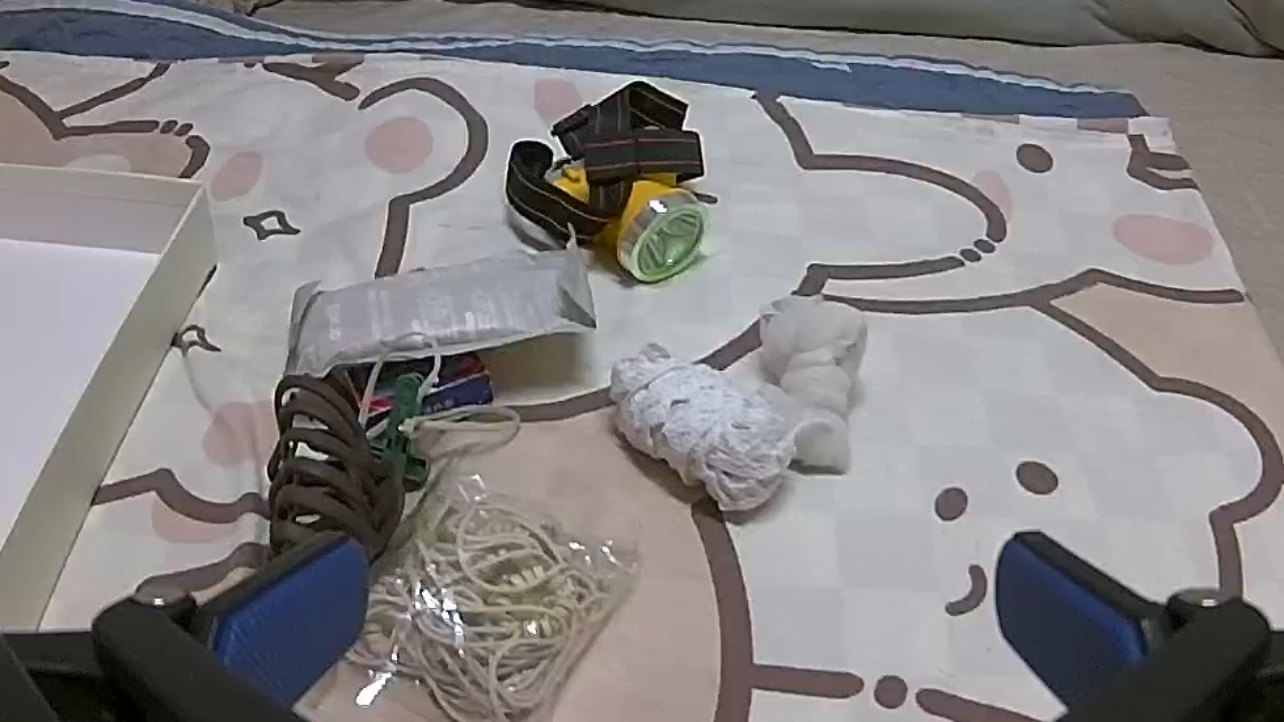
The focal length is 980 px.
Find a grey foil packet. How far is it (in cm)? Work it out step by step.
Pixel: (434, 315)
Edges: (289, 336), (590, 286)
Span in pixels = √((590 − 289)² + (336 − 286)²) = 305 px
True span ≈ 13.6 cm
Distance from the camera = focal length × true span ÷ span in pixels = 980 × 13.6 ÷ 305 = 43.7 cm
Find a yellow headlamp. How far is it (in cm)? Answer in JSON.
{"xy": [637, 210], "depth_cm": 48.4}
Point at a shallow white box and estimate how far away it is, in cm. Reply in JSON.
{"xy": [172, 282], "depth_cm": 43.7}
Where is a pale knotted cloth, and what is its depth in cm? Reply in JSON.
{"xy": [820, 367], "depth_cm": 40.9}
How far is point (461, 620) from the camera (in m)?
0.322
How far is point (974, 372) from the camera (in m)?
0.456
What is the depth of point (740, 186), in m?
0.551
